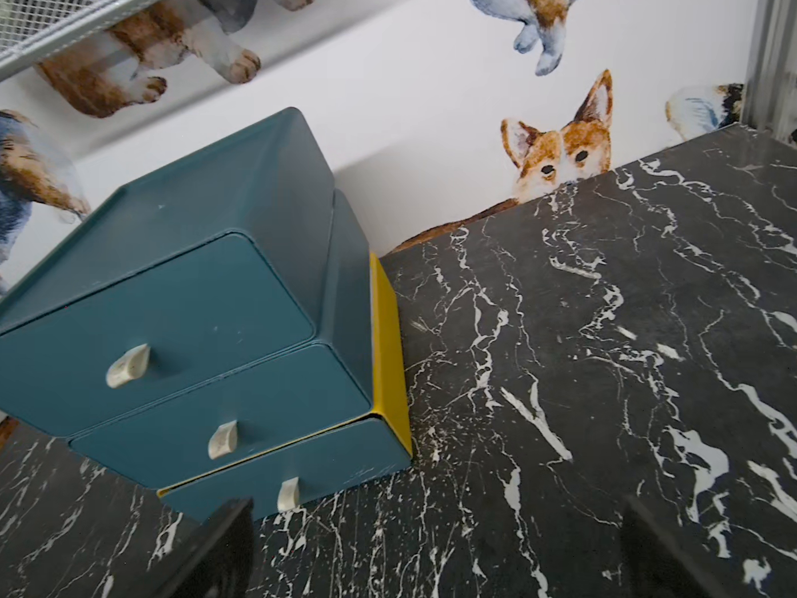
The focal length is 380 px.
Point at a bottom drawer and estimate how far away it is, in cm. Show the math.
Location: (358, 451)
Opposite edges: (184, 513), (397, 438)
Span in the image = sqrt((397 - 184)^2 + (513 - 438)^2) = 226 px
True span: about 18.7 cm
Depth = focal length * true span / span in the image = 380 * 18.7 / 226 = 31.4 cm
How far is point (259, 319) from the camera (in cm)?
21.3
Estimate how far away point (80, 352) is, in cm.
21.1
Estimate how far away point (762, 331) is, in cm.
29.5
